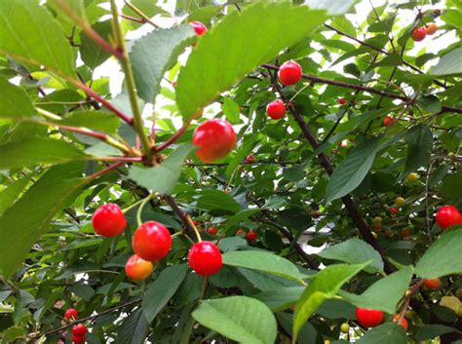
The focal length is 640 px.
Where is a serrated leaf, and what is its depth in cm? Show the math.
Location: (157, 57)
Edges: (137, 91), (181, 25)
Span in pixels = √((181 − 137)² + (91 − 25)²) = 79 px
Real span ≈ 4.0 cm
Distance = focal length × real span ÷ span in pixels = 640 × 4.0 ÷ 79 = 32.4 cm
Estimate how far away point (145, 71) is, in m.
0.326
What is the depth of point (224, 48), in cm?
29.1
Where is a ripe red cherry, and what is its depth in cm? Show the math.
Location: (213, 139)
Edges: (199, 158), (228, 123)
Span in pixels = √((228 − 199)² + (158 − 123)²) = 45 px
Real span ≈ 2.2 cm
Distance = focal length × real span ÷ span in pixels = 640 × 2.2 ÷ 45 = 31.3 cm
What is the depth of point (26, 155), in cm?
30.6
